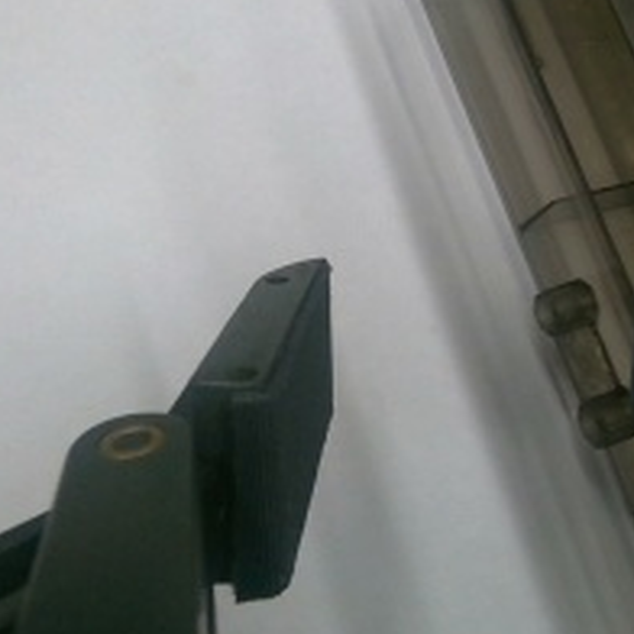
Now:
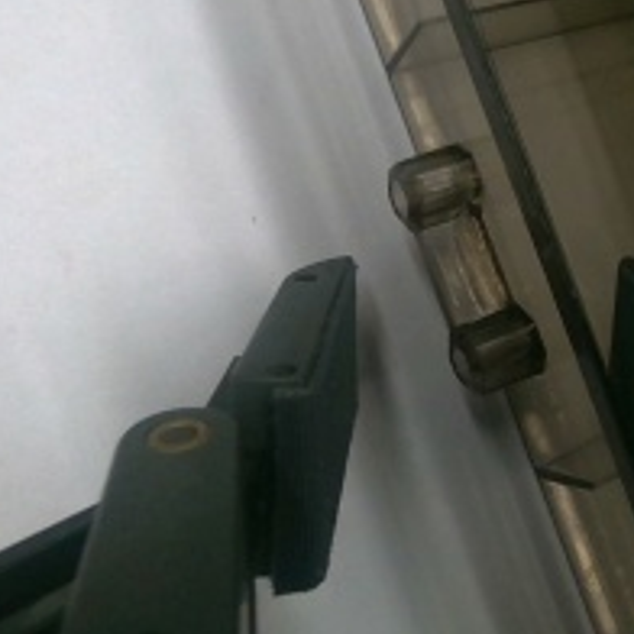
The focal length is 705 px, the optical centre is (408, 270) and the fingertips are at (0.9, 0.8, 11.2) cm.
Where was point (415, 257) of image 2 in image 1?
[551, 357]
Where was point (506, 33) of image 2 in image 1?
[610, 203]
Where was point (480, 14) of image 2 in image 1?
[596, 194]
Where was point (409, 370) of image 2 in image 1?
[535, 439]
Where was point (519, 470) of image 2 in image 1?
[618, 514]
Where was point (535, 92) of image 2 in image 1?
[632, 244]
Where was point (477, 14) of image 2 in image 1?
[595, 194]
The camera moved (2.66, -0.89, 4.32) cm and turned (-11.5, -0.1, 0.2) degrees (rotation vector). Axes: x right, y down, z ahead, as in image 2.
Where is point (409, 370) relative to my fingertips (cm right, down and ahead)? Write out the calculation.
In image 1: (535, 439)
Lens distortion: small
With the camera's turn undone = (535, 439) rotated by (11.5, 0.1, -0.2) degrees = (533, 294)
Disparity in x = 533 - 409 = 124 px
Pixels from centre = 533 - 408 = 125 px
Depth = (focal length · move right - pixels from centre · move ahead) / disparity = (705 · 2.66 - 125 · 4.32) / 124 = (1875.3 - 540) / 124 = 1335.3 / 124 = 10.8 cm
Right of the camera = (x - centre x) · depth / focal length = (409 - 408) · 10.8 / 705 = 0.0 cm
Down from the camera = (y - centre y) · depth / focal length = (370 - 270) · 10.8 / 705 = 1.5 cm
Offset = (right, down, depth) - fingertips = (0.0, 1.5, 10.8) - (0.9, 0.8, 11.2) = (-0.9, 0.7, -0.4) cm
Would the fingertips close on that exact spot? yes
